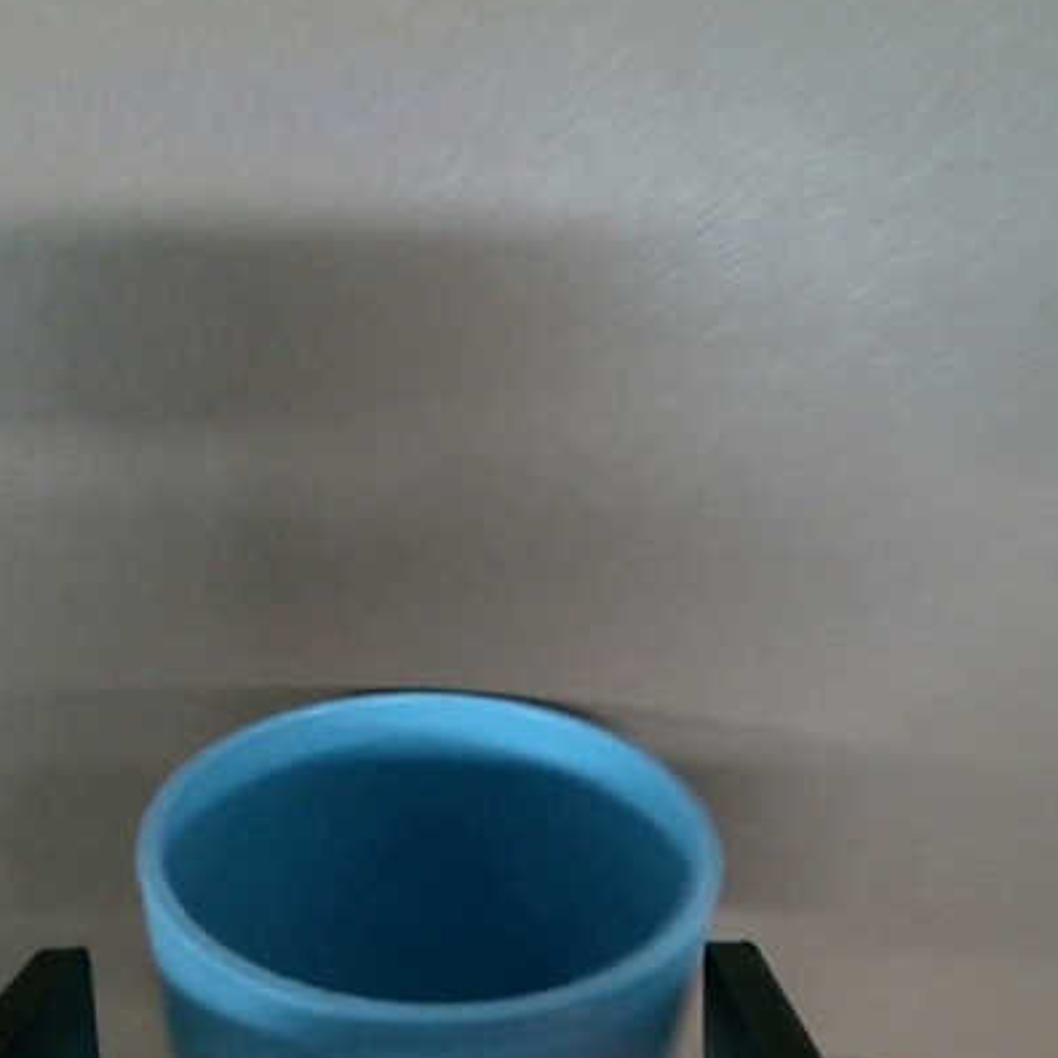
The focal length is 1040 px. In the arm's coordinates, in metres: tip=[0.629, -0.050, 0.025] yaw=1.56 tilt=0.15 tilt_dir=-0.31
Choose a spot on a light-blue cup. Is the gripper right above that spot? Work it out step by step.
Light-blue cup: at (428, 904)
Spot straight below the gripper: (400, 962)
Gap right in the image: about 0.003 m
Gap up in the image: about -0.001 m
Image right, in the arm's axes = (cos(yaw), sin(yaw)) = (cos(1.56), sin(1.56)) = (0.011, 1.000)
Image up, in the arm's axes = (-sin(yaw), cos(yaw)) = (-1.000, 0.011)
Move = gap right * image right + gap up * image up = 0.003 * (0.011, 1.000) + (-0.001) * (-1.000, 0.011) = (0.001, 0.003) m
Goal = tip + move = (0.629, -0.050) + (0.001, 0.003) = (0.630, -0.047) m
Distance to move = sqrt(0.001^2 + 0.003^2) = 0.003 m
Lined up (within 0.02 m)? 0.003 < 0.02, so yes
